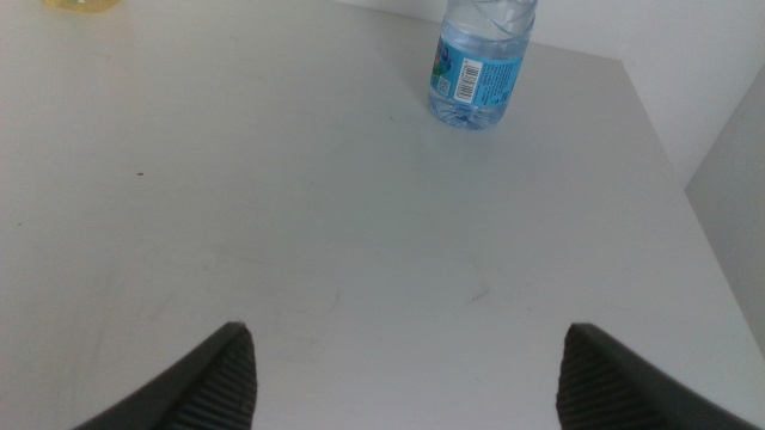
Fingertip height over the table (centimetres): 12.2
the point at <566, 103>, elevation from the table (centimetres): 0.0
